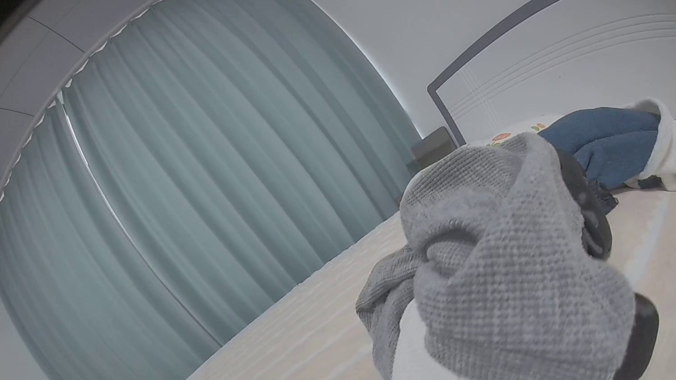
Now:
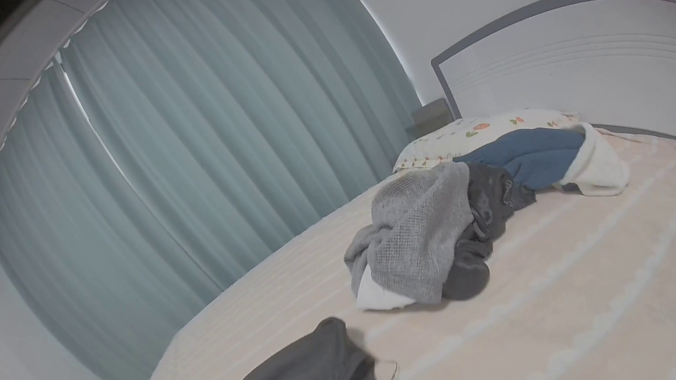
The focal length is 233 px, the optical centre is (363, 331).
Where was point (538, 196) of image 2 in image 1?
[617, 196]
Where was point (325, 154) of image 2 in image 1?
[326, 196]
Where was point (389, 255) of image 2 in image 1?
[493, 295]
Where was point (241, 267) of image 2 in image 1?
[242, 320]
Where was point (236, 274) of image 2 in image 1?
[235, 328]
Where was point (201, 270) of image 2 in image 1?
[199, 324]
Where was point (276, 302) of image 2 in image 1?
[263, 373]
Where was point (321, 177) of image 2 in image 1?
[323, 221]
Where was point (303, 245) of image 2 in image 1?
[304, 294]
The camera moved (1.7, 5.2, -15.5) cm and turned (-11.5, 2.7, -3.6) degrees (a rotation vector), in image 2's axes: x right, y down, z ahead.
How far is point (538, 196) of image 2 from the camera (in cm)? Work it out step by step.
In image 1: (617, 196)
Lens distortion: too large to triangulate
Estimated depth ≈ 30.4 cm
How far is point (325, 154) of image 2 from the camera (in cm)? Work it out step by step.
In image 1: (326, 196)
Lens distortion: too large to triangulate
Estimated depth ≈ 112.4 cm
